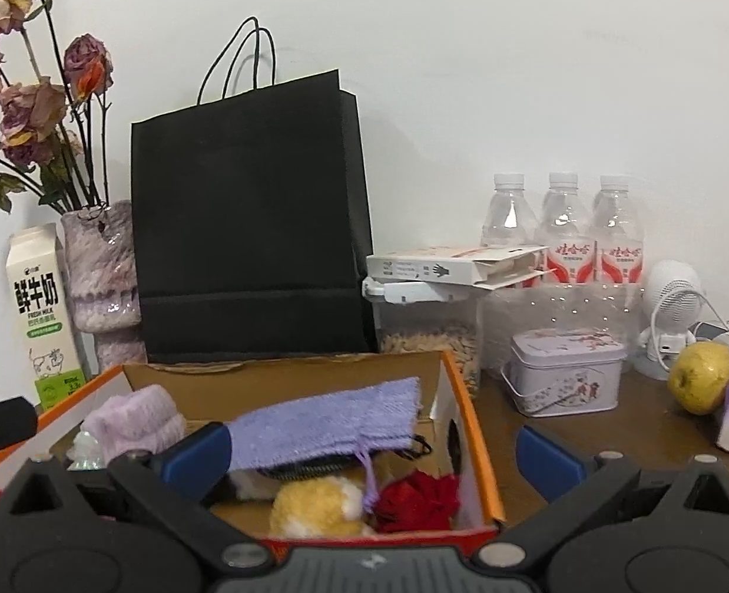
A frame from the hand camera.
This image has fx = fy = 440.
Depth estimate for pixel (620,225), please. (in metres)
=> It's roughly 0.420 m from the lens.
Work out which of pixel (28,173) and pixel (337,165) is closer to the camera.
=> Pixel (337,165) is in front.
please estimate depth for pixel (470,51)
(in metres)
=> Estimated at 0.439 m.
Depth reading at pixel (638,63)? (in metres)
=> That's 0.400 m.
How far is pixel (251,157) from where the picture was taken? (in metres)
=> Somewhere near 0.394 m.
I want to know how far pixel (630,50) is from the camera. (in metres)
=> It's roughly 0.398 m from the lens.
